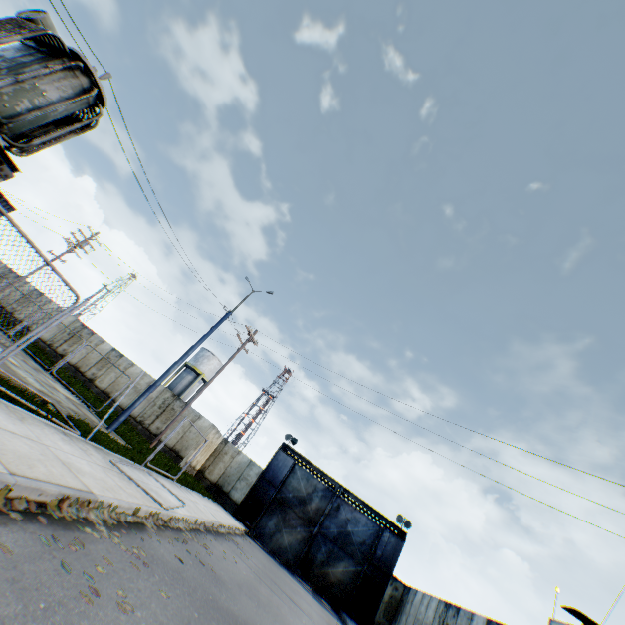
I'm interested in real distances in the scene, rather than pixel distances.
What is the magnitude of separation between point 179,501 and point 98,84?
12.9 m

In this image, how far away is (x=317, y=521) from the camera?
75.6 ft

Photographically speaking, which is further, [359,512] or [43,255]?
[359,512]

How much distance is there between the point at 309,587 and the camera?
20140 millimetres

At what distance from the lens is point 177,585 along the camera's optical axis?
5.10m

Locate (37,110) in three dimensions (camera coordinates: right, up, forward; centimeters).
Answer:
(-647, 474, 752)

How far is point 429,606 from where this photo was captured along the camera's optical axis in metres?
16.7

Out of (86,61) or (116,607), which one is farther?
(86,61)

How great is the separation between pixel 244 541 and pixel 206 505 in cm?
277

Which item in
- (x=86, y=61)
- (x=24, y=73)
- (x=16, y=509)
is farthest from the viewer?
(x=86, y=61)

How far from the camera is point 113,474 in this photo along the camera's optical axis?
24.5ft

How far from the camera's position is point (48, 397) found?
1004cm

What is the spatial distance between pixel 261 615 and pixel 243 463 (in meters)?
19.1

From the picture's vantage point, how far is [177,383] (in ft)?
143

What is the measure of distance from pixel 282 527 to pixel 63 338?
76.1 ft

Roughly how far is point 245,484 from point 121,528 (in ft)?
68.5

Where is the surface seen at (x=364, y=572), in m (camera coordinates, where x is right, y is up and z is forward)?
(3.51, -17.46, 21.41)

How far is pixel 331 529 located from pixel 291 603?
1331cm

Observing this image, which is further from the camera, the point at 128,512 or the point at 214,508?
the point at 214,508

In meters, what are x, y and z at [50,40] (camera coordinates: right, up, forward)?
(-6.70, 6.95, 8.15)

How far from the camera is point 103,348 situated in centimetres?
2642

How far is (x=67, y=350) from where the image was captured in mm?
26153

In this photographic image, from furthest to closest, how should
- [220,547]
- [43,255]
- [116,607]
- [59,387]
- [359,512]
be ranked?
[359,512]
[59,387]
[220,547]
[43,255]
[116,607]
